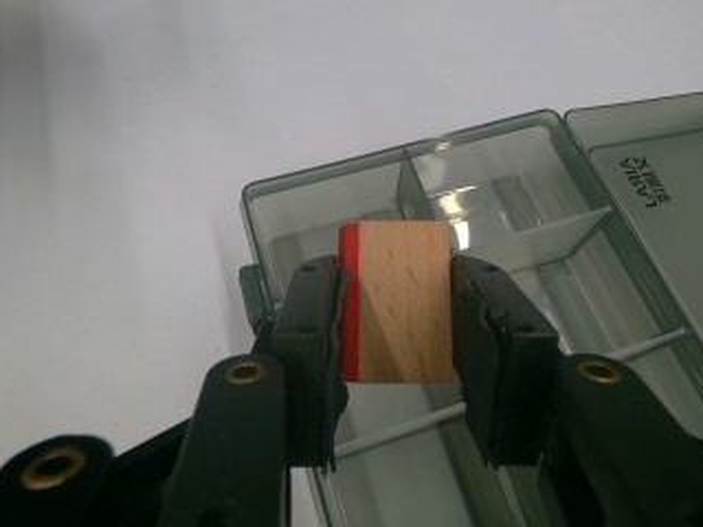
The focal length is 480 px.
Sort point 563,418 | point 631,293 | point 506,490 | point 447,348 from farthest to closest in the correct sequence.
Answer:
point 631,293
point 506,490
point 447,348
point 563,418

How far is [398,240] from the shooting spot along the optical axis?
0.089 metres

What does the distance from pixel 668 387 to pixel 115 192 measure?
25.0 cm

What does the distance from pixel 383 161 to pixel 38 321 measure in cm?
15.7

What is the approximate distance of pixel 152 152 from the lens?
23.3 centimetres

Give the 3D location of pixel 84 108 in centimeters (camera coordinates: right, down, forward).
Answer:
(-13.7, -7.9, 24.4)

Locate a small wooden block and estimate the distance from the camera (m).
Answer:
[400,301], 0.091 m

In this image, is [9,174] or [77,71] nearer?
[9,174]

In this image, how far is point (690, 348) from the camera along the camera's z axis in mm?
153

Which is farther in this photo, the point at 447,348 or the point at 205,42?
the point at 205,42

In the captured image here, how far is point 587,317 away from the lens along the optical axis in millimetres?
198

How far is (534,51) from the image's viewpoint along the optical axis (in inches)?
10.27

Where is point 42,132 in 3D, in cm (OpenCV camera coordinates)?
(-15.4, -6.5, 23.8)

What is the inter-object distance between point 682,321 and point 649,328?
0.139 feet

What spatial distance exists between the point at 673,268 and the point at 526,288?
2.23 inches

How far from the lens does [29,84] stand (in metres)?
0.250

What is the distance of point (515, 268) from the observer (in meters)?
0.200

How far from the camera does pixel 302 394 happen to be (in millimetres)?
72
